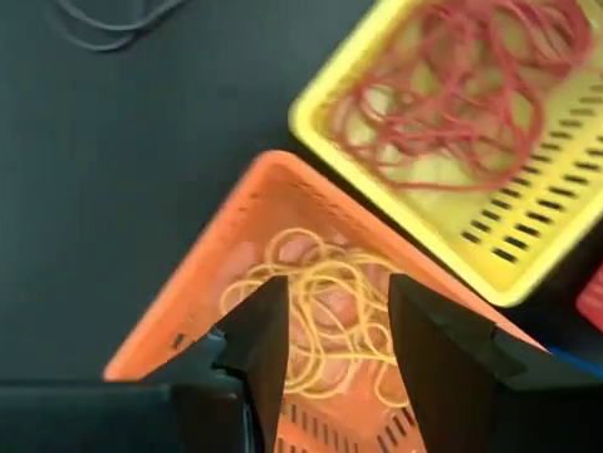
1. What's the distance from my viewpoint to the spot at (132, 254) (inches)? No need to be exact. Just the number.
8
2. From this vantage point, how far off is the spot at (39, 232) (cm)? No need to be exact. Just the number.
20
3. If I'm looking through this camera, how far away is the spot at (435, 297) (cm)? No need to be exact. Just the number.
9
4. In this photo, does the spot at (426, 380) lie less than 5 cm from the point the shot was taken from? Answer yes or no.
No
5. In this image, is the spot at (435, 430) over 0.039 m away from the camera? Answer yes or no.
Yes
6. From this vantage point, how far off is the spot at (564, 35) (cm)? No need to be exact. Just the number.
19
